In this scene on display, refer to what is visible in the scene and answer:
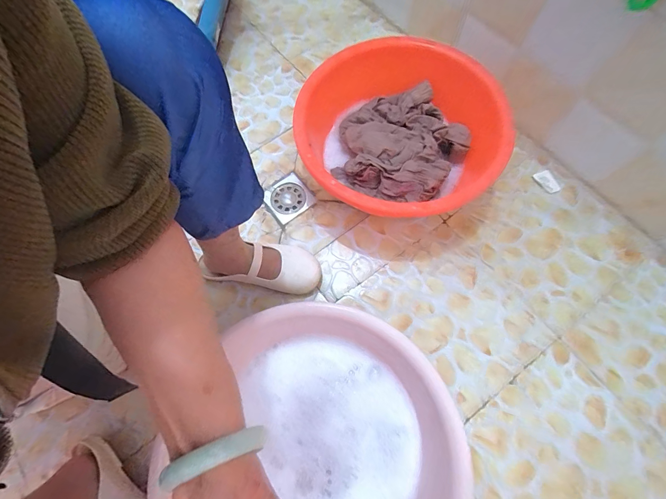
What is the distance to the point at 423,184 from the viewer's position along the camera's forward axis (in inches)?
25.14

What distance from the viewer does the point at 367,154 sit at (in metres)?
0.663

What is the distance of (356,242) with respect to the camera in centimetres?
66.5

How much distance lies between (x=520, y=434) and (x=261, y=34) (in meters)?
1.104

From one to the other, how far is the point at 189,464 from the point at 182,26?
0.317 metres

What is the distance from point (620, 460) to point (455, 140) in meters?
0.624

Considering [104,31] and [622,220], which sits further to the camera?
[622,220]

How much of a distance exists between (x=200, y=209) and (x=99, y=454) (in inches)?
17.83

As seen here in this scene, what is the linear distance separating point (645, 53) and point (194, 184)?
0.693 m

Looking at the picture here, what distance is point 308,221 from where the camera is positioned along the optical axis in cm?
69.6

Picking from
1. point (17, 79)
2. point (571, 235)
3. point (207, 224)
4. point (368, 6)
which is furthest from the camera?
point (368, 6)

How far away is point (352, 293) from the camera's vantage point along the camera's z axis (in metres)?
0.630

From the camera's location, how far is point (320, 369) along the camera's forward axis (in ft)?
1.715

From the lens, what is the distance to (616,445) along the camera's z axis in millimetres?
516

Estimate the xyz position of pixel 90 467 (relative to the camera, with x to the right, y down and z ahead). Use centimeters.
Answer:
(-36.7, 32.9, 47.5)

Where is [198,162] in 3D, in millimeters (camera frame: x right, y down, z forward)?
(-127, -83, 298)

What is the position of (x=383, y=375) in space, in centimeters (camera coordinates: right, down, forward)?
(8.3, 20.7, 51.8)

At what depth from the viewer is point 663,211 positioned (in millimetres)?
575

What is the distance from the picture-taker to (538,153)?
0.706 m

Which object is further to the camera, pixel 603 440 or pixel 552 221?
pixel 552 221

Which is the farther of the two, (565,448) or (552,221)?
(552,221)

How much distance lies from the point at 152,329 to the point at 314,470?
39.3 cm

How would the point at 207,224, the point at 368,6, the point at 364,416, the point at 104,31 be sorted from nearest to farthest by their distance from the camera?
the point at 104,31, the point at 207,224, the point at 364,416, the point at 368,6
